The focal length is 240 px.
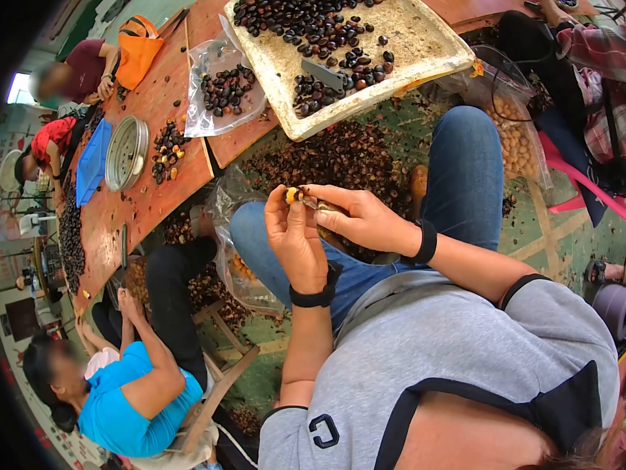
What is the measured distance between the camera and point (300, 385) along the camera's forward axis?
0.324m

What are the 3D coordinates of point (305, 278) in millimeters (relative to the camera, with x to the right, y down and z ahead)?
(-11, 56, 309)

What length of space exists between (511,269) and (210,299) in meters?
1.084

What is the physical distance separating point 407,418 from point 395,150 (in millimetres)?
789

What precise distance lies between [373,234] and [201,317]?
87.1cm

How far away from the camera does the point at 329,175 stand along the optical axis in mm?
791

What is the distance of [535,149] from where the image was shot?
0.392 metres

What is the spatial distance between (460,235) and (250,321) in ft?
2.935

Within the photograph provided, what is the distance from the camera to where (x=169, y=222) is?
1.069 m

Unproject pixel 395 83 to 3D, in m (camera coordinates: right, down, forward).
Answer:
(0.145, -0.290, 0.370)

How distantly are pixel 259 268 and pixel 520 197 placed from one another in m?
0.910

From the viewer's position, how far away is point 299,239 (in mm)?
305

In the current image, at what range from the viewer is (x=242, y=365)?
82.5cm

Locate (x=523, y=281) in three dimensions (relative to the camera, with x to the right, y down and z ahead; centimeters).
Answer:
(28.2, 6.4, 22.9)

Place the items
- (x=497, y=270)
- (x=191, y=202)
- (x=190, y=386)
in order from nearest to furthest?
1. (x=497, y=270)
2. (x=190, y=386)
3. (x=191, y=202)

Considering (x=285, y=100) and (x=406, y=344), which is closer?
(x=406, y=344)

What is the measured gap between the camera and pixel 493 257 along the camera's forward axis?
26.7 centimetres

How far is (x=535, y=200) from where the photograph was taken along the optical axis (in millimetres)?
620

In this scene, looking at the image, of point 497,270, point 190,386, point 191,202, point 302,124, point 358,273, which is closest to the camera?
point 497,270

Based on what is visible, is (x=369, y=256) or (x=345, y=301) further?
(x=369, y=256)

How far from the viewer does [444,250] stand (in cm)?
27.9

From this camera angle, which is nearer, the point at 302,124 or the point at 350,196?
the point at 350,196

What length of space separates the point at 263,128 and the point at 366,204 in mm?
349
